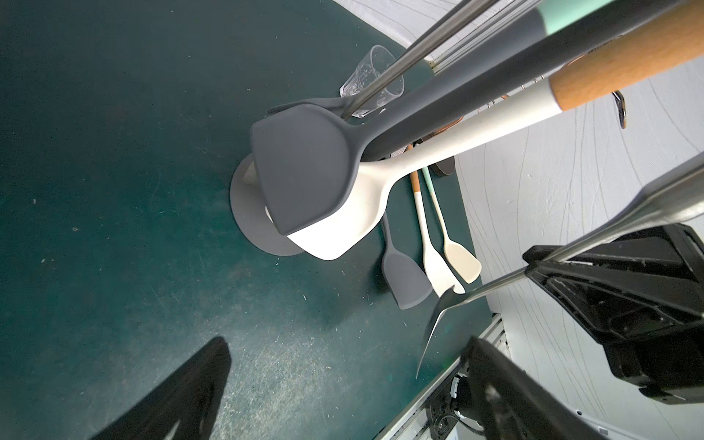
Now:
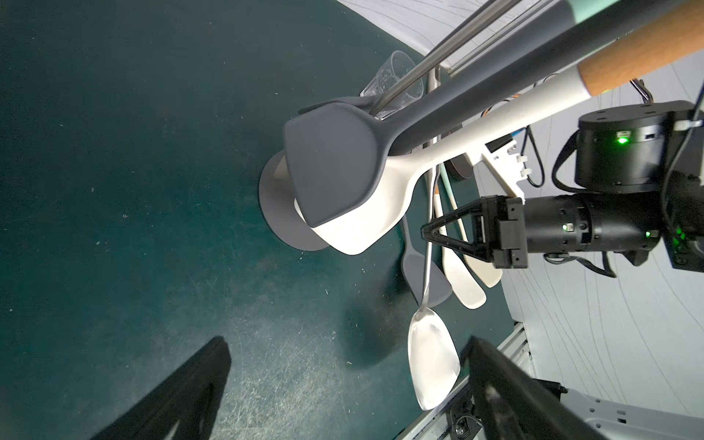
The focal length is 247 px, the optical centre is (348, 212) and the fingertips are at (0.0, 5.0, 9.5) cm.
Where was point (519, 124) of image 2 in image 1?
[490, 136]
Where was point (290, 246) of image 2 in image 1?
[265, 252]
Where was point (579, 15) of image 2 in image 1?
[550, 27]
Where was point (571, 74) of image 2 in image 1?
[542, 89]
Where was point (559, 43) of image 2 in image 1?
[530, 55]
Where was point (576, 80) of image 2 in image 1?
[547, 94]
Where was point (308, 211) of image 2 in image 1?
[279, 219]
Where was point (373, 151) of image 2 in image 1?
[345, 156]
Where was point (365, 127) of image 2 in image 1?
[336, 131]
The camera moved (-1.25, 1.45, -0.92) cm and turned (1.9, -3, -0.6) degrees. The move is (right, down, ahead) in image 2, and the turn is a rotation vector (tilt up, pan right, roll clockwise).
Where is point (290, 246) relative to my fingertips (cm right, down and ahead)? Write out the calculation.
Same point in image 1: (265, 252)
Lens distortion: small
Without the rotation = (265, 252) rotated by (-1.9, 3, 0.6) degrees = (278, 259)
Parallax in y = 259 - 246 = 13 px
Pixels from centre = 259 - 212 = 47 px
Depth = (focal length * move down - pixels from centre * move ahead) / parallax = (247 * 1.45 - 47 * (-0.92)) / 13 = (358.15 - (-43.24)) / 13 = 401.39 / 13 = 30.9 cm
Right of the camera ≈ -7.2 cm
Down from the camera ≈ 4.0 cm
From the fingertips = (right, down, depth) - fingertips = (-7.2, 4.0, 30.9) - (0.0, 5.0, 9.5) = (-7.2, -1.0, 21.4) cm
Between the fingers? no
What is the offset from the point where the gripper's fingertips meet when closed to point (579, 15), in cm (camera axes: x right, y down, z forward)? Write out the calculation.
Same point in image 1: (550, 27)
Lens distortion: small
Without the rotation = (550, 27) rotated by (-1.9, 3, 0.6) degrees = (569, 34)
Parallax in y = 34 - 15 = 19 px
Pixels from centre = 34 - 212 = -178 px
Depth = (focal length * move down - pixels from centre * move ahead) / parallax = (247 * 1.45 - (-178) * (-0.92)) / 19 = (358.15 - 163.76) / 19 = 194.39 / 19 = 10.2 cm
Right of the camera ≈ 9.6 cm
Down from the camera ≈ -7.7 cm
From the fingertips = (right, down, depth) - fingertips = (9.6, -7.7, 10.2) - (0.0, 5.0, 9.5) = (9.6, -12.7, 0.7) cm
Between the fingers? no
